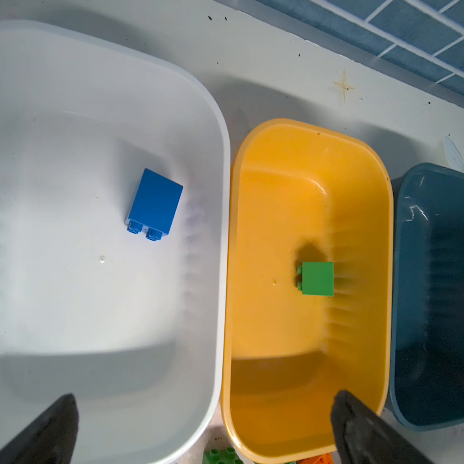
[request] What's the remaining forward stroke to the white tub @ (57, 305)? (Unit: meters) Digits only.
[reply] 0.100
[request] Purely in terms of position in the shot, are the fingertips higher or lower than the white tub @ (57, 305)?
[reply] lower
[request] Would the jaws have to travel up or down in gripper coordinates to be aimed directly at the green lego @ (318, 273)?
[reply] down
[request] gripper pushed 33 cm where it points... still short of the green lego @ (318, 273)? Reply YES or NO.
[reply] NO
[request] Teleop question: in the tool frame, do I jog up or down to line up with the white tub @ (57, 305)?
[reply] down
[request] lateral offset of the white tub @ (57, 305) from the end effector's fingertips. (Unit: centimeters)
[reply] left 11.1
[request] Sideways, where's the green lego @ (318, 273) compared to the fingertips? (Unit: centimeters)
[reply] right 11.3
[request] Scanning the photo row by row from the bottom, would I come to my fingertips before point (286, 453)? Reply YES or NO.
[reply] NO
